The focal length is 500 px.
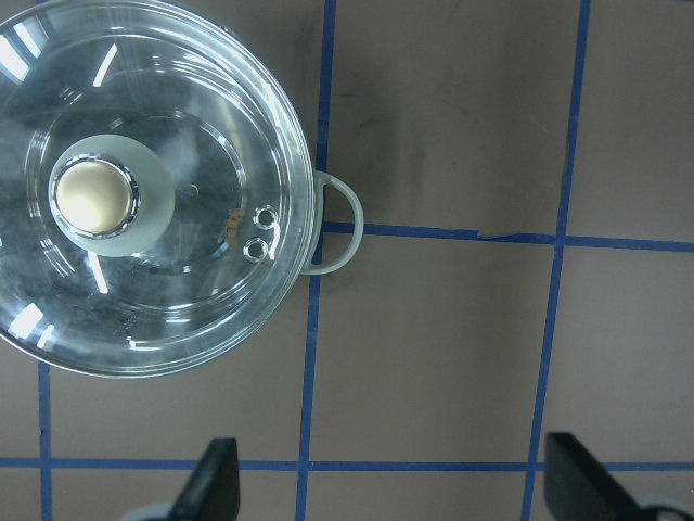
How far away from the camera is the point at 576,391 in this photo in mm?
513

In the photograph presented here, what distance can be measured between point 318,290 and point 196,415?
16.5cm

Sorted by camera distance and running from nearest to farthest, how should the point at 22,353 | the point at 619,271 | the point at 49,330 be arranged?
the point at 49,330 < the point at 22,353 < the point at 619,271

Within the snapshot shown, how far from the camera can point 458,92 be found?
460mm

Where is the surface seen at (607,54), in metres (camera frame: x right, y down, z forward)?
(0.239, -0.190, 0.470)

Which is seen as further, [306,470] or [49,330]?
[306,470]

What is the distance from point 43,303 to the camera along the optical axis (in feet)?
1.124

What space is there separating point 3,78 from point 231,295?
0.198 m

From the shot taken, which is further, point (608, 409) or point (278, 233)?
point (608, 409)

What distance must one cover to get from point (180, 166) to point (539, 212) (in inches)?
12.91

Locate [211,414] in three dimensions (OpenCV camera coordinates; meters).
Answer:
(-0.135, 0.149, 0.476)

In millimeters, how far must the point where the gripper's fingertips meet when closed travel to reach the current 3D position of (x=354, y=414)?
345

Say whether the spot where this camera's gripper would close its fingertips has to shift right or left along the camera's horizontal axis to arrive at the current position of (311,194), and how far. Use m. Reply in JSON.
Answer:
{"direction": "left", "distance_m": 0.038}

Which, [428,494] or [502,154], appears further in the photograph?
[428,494]

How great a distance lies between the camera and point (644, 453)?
0.531m

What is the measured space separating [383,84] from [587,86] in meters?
0.194

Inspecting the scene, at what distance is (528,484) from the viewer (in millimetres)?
522

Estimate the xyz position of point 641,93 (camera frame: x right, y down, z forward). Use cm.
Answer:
(27.6, -15.6, 47.8)

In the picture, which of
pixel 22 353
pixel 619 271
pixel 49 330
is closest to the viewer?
pixel 49 330

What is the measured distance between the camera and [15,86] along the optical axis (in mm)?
322

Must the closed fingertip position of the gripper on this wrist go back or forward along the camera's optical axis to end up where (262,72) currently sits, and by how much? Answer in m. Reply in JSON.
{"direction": "forward", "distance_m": 0.153}

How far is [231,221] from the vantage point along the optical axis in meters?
0.369

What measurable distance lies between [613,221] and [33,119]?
1.650 feet

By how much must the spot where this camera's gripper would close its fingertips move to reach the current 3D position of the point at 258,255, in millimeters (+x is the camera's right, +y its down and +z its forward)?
(-78, -61, 193)

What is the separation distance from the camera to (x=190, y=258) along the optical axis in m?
0.369

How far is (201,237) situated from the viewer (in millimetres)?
371

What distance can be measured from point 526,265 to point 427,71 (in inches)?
8.14
